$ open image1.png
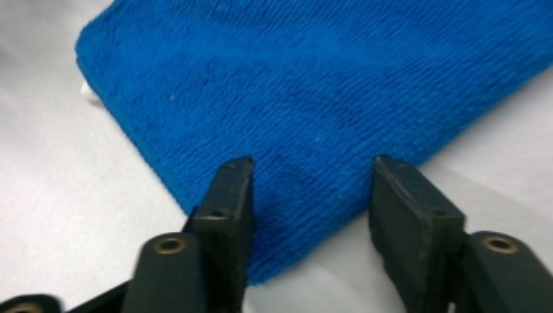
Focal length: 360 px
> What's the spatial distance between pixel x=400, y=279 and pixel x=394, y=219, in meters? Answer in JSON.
{"estimate_m": 0.012}
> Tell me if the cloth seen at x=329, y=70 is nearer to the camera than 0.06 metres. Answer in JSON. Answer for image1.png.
{"estimate": false}
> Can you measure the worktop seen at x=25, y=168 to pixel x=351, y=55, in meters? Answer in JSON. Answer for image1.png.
{"estimate_m": 0.155}
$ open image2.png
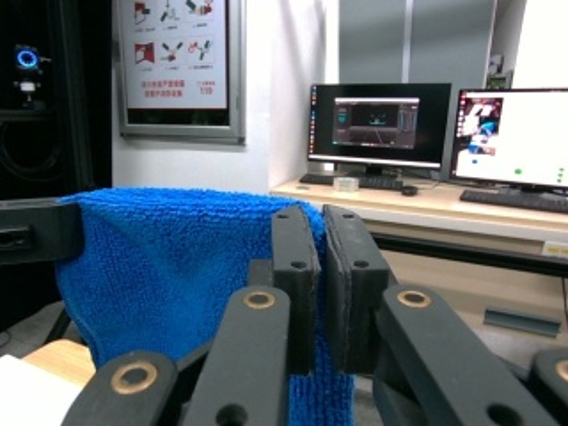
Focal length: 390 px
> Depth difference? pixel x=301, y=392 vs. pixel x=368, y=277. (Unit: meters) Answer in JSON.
{"estimate_m": 0.031}
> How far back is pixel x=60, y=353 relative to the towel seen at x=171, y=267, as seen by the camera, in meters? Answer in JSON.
{"estimate_m": 0.546}
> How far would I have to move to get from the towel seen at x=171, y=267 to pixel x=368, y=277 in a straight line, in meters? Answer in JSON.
{"estimate_m": 0.101}
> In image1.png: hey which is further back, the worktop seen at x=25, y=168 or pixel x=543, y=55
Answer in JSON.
{"estimate": "worktop seen at x=25, y=168"}
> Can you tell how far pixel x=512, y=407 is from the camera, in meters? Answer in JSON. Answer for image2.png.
{"estimate_m": 0.046}
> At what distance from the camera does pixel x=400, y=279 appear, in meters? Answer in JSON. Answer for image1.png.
{"estimate_m": 0.075}
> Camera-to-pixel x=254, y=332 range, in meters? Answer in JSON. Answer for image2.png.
{"estimate_m": 0.060}
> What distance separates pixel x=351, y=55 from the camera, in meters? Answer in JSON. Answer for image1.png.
{"estimate_m": 0.116}
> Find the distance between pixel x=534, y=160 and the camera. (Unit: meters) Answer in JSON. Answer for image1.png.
{"estimate_m": 0.106}
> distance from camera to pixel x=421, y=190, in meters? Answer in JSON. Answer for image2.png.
{"estimate_m": 1.574}
